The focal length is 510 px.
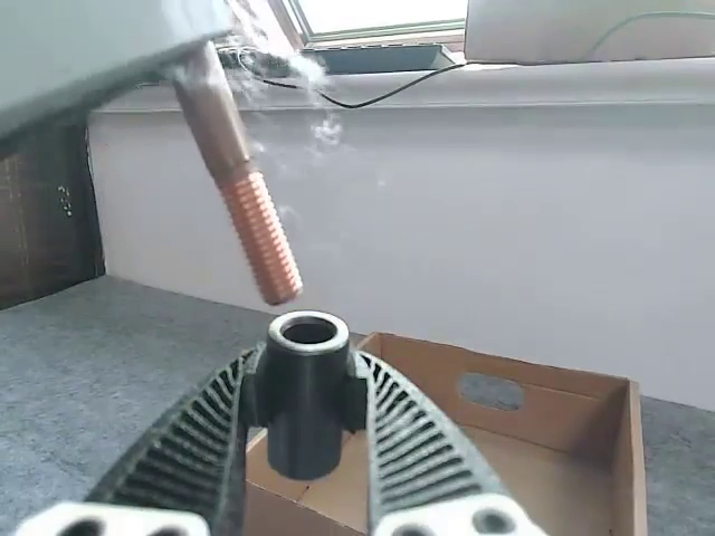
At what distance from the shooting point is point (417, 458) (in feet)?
0.292

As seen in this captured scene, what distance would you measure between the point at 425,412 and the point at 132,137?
64.7 centimetres

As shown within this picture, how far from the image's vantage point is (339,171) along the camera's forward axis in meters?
0.511

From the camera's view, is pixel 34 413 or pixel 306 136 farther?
pixel 306 136

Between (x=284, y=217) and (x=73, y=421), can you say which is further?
(x=284, y=217)

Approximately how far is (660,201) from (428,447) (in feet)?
1.218

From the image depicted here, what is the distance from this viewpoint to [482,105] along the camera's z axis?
416mm

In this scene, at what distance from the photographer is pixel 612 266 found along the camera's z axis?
0.410 m

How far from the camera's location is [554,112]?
40.0cm

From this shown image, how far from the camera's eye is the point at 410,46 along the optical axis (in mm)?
433

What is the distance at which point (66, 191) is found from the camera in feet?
2.303

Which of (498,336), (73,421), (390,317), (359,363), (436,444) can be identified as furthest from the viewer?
(390,317)

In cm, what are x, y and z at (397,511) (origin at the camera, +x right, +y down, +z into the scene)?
(0.7, 3.9, 7.8)

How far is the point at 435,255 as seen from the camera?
1.588ft

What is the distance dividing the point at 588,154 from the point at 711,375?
7.75 inches

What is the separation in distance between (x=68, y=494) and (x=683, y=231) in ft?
1.519

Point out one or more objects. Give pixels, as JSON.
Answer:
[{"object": "sleeve", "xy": [303, 336]}]

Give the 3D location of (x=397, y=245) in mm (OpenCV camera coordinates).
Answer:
(47, -13, 502)
